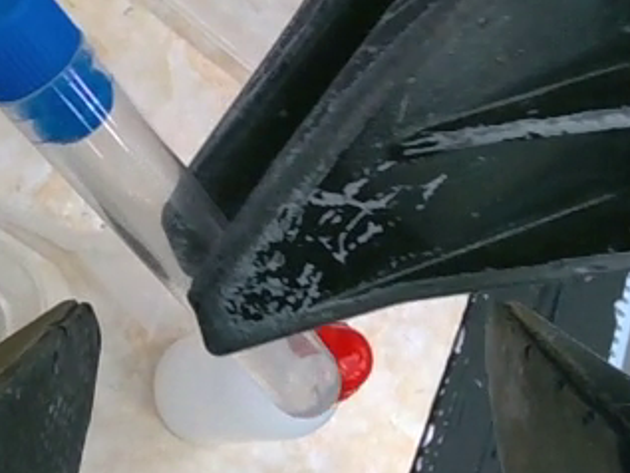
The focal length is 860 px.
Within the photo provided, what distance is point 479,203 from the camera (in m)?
0.122

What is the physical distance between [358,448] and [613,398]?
404 mm

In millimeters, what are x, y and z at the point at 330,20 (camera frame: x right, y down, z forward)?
(2, -29, 115)

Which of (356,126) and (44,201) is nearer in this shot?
(356,126)

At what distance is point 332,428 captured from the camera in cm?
48.5

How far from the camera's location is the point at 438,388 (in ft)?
1.731

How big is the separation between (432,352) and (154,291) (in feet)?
0.591

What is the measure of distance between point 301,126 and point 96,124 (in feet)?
0.083

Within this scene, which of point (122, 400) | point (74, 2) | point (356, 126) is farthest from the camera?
point (74, 2)

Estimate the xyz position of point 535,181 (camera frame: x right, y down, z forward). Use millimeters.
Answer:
(31, -8, 124)

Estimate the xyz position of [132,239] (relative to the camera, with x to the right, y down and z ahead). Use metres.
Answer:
(-0.024, 0.000, 0.113)

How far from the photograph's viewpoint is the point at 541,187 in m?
0.125

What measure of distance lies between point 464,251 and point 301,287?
25 millimetres

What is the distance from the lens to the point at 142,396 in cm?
43.7

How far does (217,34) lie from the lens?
0.510 meters

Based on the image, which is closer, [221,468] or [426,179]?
[426,179]

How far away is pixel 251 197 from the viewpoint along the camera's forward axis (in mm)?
111

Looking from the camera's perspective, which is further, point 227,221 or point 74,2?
point 74,2

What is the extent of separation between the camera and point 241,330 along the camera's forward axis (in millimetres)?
117

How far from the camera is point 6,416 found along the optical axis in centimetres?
9.9

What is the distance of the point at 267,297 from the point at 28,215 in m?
0.344

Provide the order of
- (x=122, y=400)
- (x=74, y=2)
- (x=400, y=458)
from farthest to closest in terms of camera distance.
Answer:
1. (x=400, y=458)
2. (x=74, y=2)
3. (x=122, y=400)
